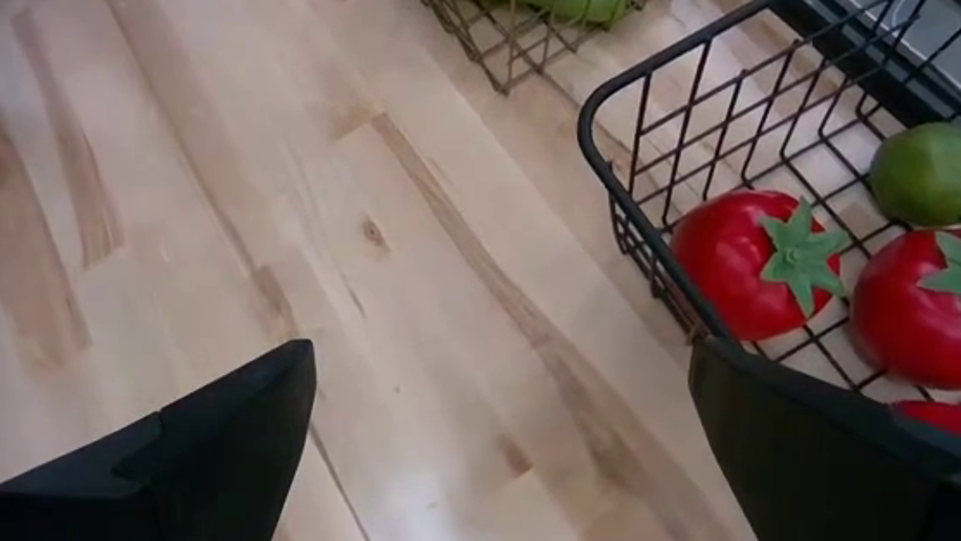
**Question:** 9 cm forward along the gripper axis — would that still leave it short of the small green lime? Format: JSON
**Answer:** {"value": true}

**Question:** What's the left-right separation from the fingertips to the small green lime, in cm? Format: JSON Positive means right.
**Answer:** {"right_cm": 20.6}

